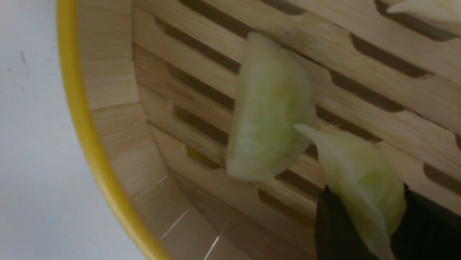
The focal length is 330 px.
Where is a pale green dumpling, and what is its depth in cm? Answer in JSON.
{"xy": [274, 104], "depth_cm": 12.3}
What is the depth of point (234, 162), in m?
0.141
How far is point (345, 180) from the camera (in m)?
0.103
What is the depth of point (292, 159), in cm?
13.8
